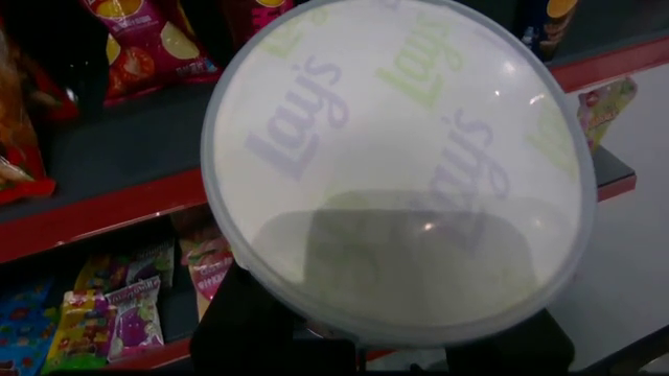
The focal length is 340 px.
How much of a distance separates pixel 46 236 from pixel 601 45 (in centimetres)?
70.6

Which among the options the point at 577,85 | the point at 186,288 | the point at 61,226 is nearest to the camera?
the point at 61,226

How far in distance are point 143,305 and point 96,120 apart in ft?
1.31

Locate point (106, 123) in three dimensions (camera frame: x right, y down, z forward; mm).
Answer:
(-308, -94, 442)

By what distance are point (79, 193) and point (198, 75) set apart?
221 millimetres

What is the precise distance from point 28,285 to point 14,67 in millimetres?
590

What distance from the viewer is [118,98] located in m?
0.47

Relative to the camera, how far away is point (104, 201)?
0.35 m

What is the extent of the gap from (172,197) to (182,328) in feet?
1.40

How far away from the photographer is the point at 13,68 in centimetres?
39.8

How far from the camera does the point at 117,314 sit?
2.205 ft

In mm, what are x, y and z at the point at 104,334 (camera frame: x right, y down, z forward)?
(-465, 277, 663)

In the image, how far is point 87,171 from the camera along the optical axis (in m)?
0.38

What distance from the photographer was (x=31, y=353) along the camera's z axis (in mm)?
676

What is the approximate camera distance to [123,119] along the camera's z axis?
44.4 cm

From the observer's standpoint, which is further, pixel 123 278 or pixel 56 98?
pixel 123 278

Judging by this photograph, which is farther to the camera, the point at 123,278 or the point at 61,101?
the point at 123,278

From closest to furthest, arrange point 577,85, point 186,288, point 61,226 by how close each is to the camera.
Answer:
point 61,226 → point 577,85 → point 186,288

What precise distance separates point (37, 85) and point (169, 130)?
201mm

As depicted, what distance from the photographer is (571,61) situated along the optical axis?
0.44 metres

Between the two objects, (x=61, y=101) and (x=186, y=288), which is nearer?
(x=61, y=101)

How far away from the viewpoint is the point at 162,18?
42.4 cm

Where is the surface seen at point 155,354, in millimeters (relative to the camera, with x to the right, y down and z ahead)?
(-353, 308, 646)
